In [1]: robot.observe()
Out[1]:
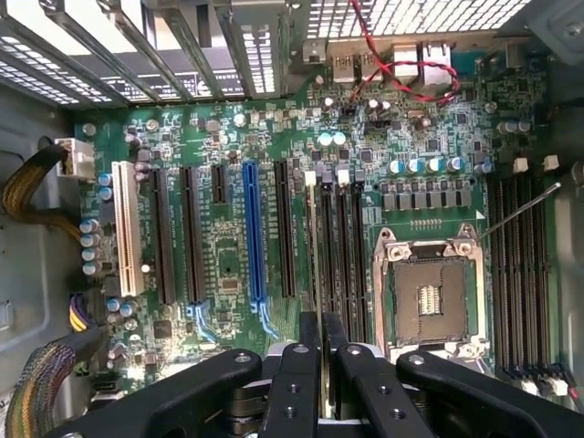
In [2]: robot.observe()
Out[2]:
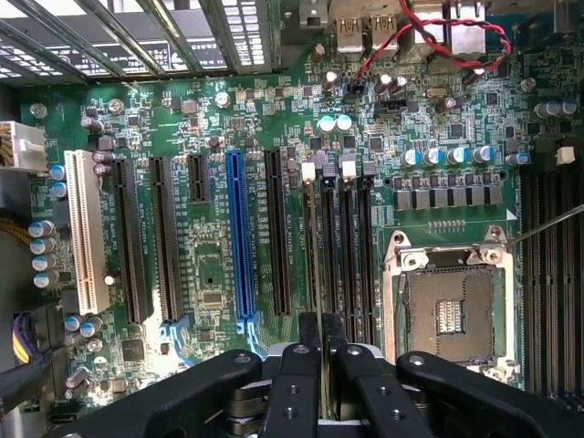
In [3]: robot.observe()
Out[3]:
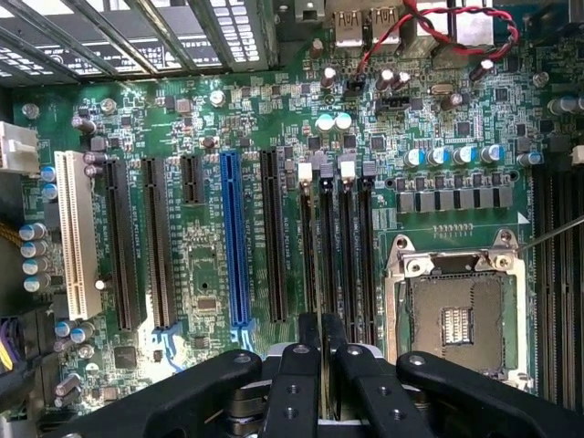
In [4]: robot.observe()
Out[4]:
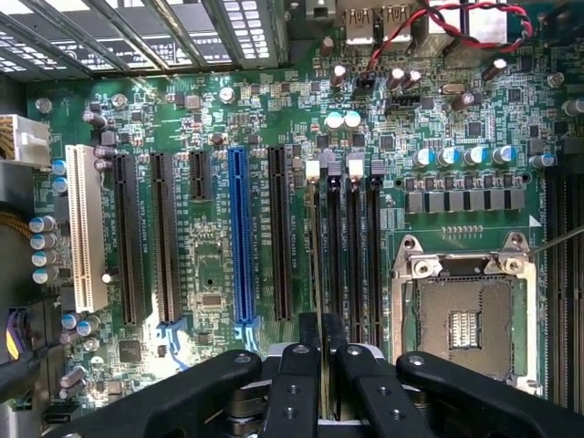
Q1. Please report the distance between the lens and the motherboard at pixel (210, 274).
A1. Maybe 19.7 centimetres.

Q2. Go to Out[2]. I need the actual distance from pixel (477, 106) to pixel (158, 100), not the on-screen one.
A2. roughly 17.9 centimetres

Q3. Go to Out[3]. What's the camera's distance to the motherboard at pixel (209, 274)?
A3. 19.7 centimetres from the camera.

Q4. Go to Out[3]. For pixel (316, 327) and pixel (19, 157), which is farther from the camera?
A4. Pixel (19, 157), it's more distant.

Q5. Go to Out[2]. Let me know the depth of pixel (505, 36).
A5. Approximately 18.8 centimetres.

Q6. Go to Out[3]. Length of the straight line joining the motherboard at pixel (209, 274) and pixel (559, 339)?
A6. It comes to 19.6 centimetres.

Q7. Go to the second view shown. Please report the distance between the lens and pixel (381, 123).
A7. Around 20.1 centimetres.

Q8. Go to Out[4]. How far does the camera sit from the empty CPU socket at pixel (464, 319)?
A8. 19.1 centimetres or so.

